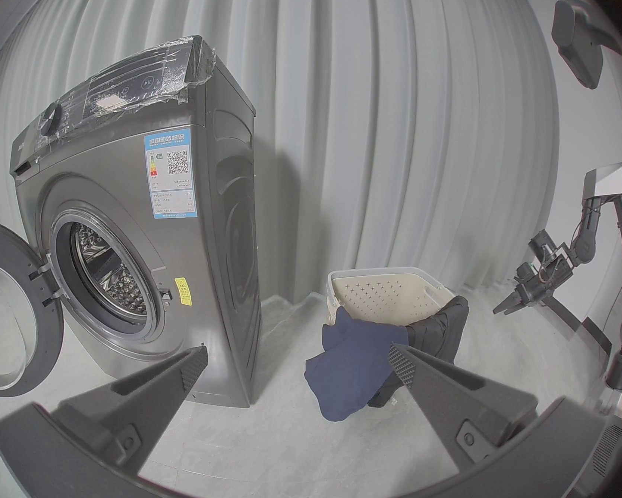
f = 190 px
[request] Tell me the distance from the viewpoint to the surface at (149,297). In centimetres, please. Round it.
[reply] about 26 centimetres
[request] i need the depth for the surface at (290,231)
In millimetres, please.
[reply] about 799 millimetres
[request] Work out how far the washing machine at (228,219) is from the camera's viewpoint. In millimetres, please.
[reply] about 317 millimetres
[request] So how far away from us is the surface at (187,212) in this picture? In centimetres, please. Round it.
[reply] about 21 centimetres
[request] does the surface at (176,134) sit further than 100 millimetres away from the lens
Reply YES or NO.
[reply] YES
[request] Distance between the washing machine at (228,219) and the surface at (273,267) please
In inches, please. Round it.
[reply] about 25 inches
